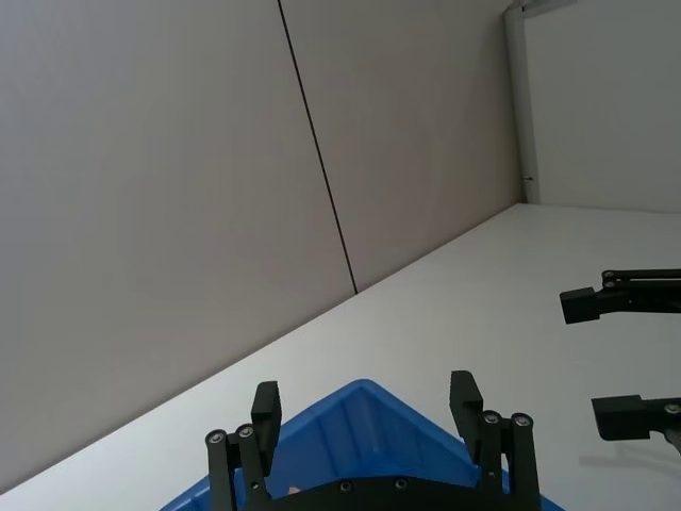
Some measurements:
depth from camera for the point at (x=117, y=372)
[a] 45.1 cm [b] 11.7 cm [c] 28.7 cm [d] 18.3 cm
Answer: a
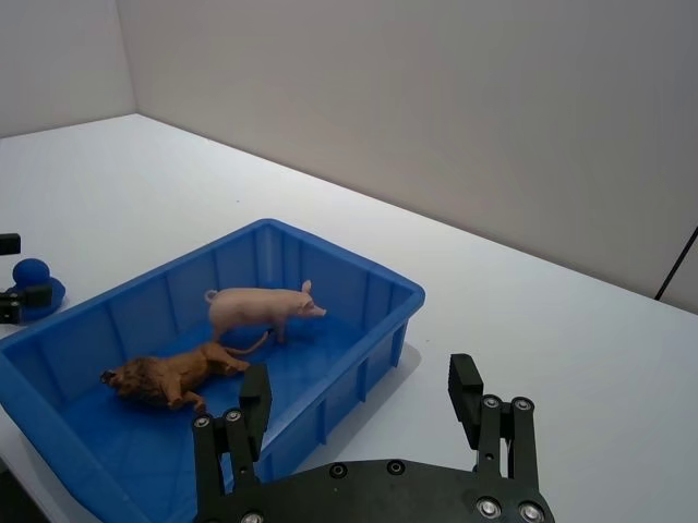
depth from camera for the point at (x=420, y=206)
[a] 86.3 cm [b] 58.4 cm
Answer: b
